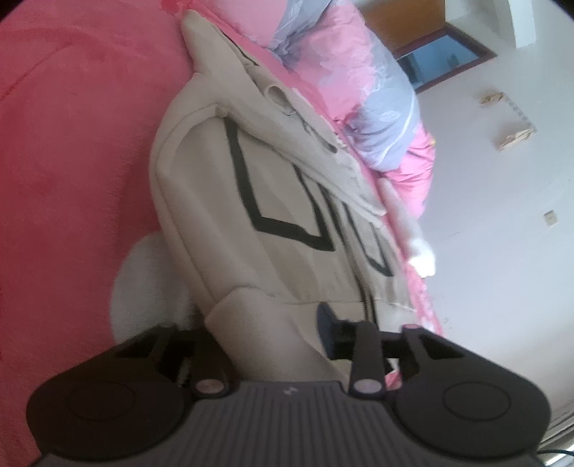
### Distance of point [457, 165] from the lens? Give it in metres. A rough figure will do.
1.54 m

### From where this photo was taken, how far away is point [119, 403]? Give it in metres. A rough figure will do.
0.05 m

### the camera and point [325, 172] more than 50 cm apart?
no

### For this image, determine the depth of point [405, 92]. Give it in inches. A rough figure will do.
23 in

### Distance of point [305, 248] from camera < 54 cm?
yes

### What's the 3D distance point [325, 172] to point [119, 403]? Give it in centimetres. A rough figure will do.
34 cm

